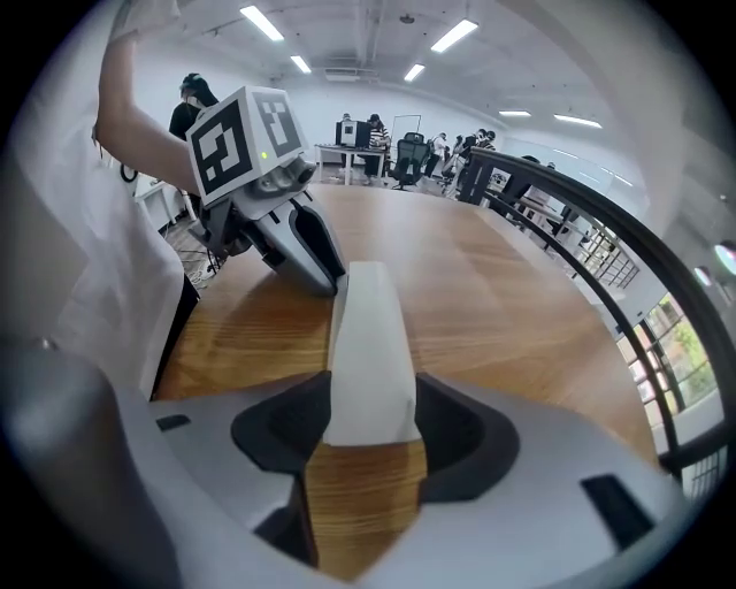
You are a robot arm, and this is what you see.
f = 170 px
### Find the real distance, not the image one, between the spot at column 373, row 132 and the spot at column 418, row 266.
Around 363.2 centimetres.

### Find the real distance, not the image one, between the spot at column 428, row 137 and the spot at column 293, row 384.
Around 627.0 centimetres.

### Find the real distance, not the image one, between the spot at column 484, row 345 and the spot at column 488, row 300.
Around 8.1 centimetres.

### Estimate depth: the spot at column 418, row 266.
25.8 centimetres from the camera.

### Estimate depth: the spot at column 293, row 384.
It's about 6.9 centimetres away.

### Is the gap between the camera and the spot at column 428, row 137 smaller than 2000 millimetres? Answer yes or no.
No.

